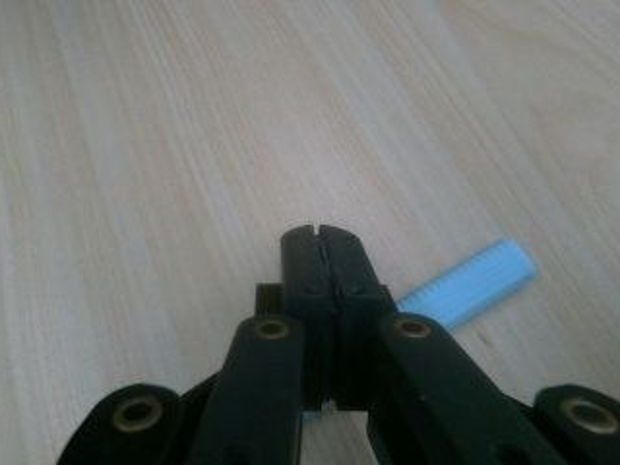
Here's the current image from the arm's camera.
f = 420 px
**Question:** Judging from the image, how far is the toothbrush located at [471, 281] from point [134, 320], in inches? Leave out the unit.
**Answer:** 3.5

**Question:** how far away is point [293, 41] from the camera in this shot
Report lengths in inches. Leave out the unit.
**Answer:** 5.7

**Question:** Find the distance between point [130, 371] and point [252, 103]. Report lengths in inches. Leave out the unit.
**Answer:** 3.5

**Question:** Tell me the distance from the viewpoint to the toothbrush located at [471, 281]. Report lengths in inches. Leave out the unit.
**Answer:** 4.4

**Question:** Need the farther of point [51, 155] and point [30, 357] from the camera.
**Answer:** point [51, 155]

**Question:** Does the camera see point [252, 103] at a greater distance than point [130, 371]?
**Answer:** Yes

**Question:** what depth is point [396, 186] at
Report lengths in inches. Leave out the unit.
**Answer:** 4.9

